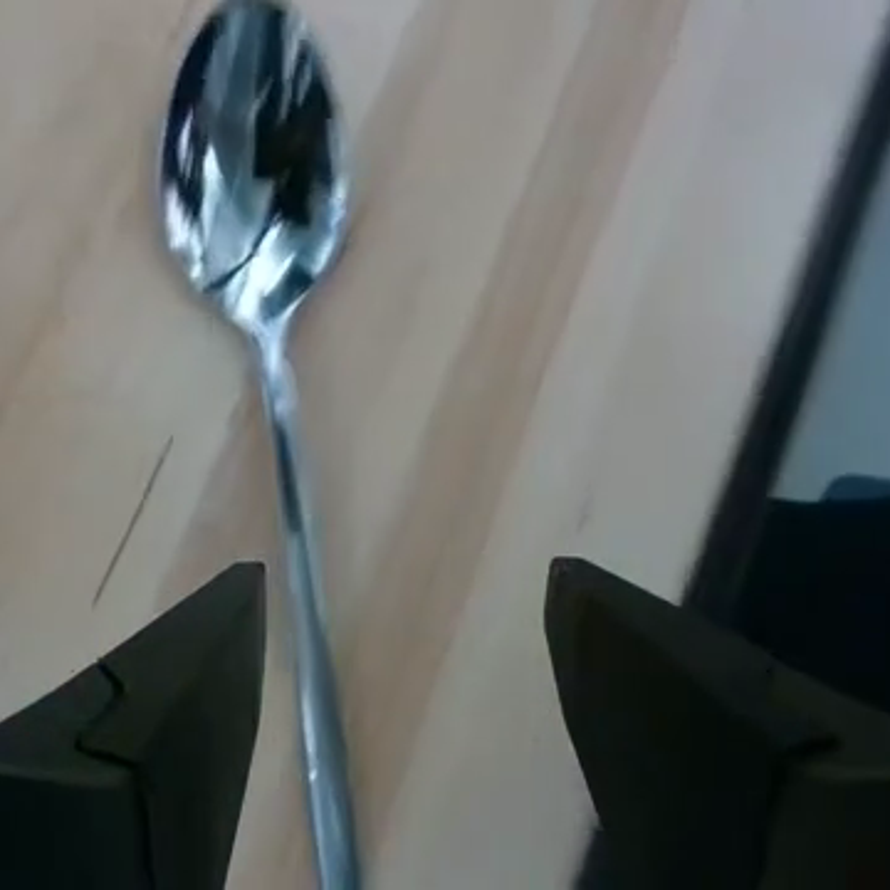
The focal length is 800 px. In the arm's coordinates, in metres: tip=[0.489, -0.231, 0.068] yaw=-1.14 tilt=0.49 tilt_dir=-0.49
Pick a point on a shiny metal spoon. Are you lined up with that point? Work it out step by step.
Shiny metal spoon: pixel (258, 171)
Spot straight below the gripper: (252, 521)
Error right in the image ≈ -0.003 m
Error up in the image ≈ 0.073 m
Image right, in the arm's axes = (cos(yaw), sin(yaw)) = (cos(-1.14), sin(-1.14)) = (0.418, -0.909)
Image up, in the arm's axes = (-sin(yaw), cos(yaw)) = (0.909, 0.418)
Move = error right * image right + error up * image up = -0.003 * (0.418, -0.909) + 0.073 * (0.909, 0.418) = (0.065, 0.033) m
Target = tip + move = (0.489, -0.231) + (0.065, 0.033) = (0.554, -0.198) m
Distance to move = sqrt(0.065^2 + 0.033^2) = 0.073 m
Lined up (within 0.02 m)? 0.073 >= 0.02, so no
